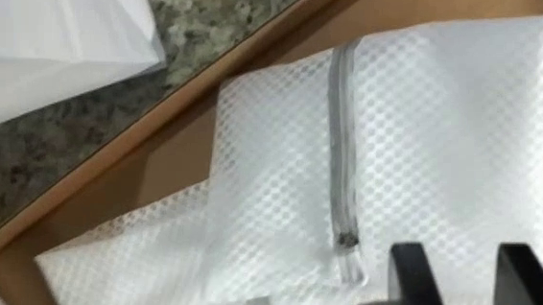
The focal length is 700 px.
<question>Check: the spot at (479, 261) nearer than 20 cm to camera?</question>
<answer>nope</answer>
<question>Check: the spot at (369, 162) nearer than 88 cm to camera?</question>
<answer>yep</answer>
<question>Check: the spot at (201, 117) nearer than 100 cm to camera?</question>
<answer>yep</answer>
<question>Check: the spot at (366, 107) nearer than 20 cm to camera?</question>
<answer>nope</answer>
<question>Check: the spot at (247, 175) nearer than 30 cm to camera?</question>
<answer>nope</answer>
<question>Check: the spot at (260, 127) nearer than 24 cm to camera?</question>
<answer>nope</answer>
